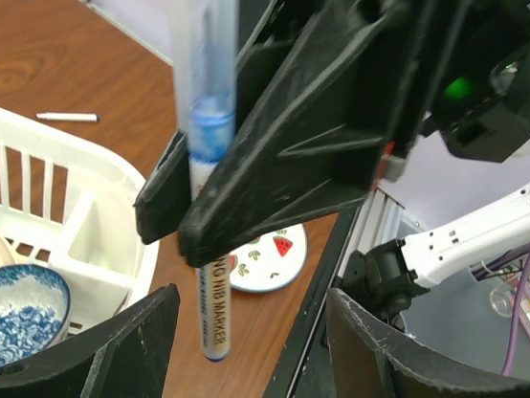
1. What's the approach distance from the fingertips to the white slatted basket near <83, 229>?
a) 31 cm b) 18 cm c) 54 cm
b
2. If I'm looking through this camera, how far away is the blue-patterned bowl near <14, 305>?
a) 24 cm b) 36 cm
b
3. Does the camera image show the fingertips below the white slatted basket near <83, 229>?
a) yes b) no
a
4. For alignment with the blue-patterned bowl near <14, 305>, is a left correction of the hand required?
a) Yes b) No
a
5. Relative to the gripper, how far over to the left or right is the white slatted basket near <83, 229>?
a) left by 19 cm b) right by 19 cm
a
